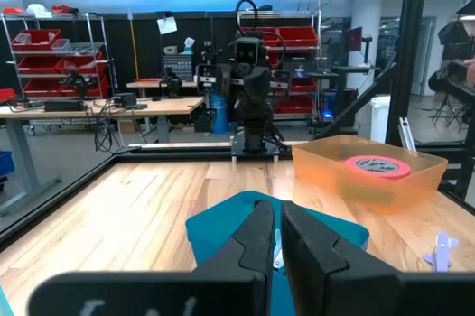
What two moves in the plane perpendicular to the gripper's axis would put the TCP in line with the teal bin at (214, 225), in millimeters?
Left by 59 mm and down by 146 mm.
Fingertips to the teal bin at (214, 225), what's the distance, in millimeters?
280 mm.
